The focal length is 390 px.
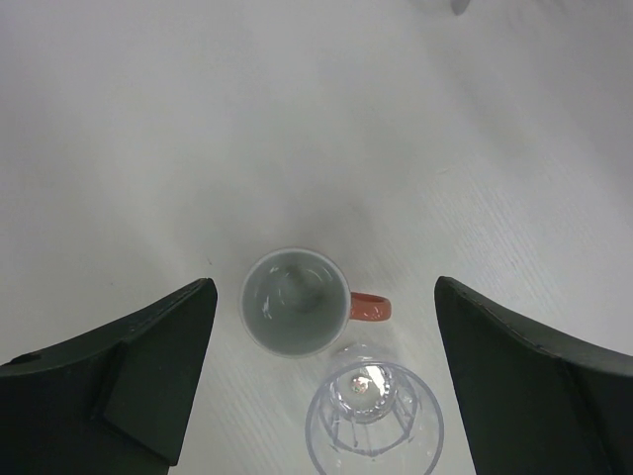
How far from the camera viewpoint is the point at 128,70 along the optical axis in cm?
33.2

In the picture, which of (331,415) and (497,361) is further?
(331,415)

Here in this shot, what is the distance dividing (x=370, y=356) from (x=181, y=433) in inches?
8.33

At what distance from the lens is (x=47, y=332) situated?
0.324 m

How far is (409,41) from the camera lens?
0.330m

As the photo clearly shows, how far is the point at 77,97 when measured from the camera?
332 millimetres

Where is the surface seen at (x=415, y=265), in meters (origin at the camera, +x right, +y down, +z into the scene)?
(0.078, 0.023, 0.321)

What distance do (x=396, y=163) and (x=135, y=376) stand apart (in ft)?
0.907

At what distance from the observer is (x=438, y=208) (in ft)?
1.060

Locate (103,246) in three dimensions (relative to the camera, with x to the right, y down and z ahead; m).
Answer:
(-0.186, 0.007, 0.326)

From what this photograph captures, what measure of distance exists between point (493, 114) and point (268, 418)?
31.7 centimetres

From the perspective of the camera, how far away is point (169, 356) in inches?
4.20

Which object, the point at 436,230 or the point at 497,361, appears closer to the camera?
the point at 497,361

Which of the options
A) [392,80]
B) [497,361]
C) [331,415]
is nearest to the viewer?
[497,361]

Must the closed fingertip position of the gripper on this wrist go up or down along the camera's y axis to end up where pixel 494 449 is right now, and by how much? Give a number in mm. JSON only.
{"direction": "down", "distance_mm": 35}

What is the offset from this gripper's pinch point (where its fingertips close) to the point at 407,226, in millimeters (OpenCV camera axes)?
(71, -29, 174)

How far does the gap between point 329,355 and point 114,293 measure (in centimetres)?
18.9

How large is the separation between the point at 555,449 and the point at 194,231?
29.9 cm

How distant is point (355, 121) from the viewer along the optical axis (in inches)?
12.89

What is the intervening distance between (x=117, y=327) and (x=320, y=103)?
275 millimetres

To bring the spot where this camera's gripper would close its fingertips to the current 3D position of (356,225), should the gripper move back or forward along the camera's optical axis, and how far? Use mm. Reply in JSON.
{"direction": "forward", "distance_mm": 174}

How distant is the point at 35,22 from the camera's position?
335 mm

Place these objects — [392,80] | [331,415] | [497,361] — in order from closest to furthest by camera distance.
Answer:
1. [497,361]
2. [331,415]
3. [392,80]

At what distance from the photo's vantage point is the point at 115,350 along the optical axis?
81mm

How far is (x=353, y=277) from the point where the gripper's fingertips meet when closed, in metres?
0.175

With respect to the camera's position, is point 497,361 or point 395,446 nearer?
point 497,361

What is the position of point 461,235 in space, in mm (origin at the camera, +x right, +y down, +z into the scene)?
(117, -3, 322)
